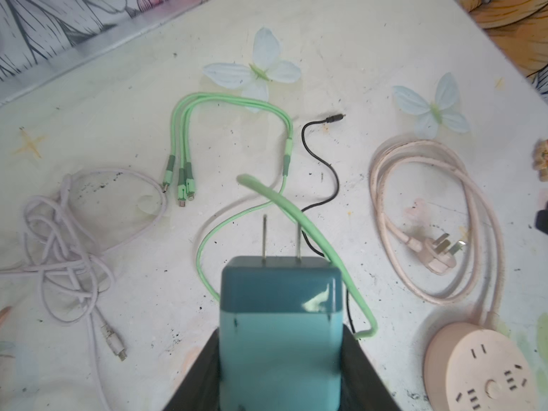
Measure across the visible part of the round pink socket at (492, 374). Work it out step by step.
Real size ≈ 10.4 cm
Edge pixels: (423, 374), (531, 374)
Size in pixels = 531 - 423 = 108 px
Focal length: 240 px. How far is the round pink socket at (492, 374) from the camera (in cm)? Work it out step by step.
Distance = focal length · real size / size in pixels = 240 · 10.4 / 108 = 23.1 cm
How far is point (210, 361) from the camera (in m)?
0.076
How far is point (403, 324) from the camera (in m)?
0.260
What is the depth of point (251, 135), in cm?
27.9
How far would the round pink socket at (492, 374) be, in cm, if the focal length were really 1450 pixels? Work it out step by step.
Distance = focal length · real size / size in pixels = 1450 · 10.4 / 108 = 139.6 cm
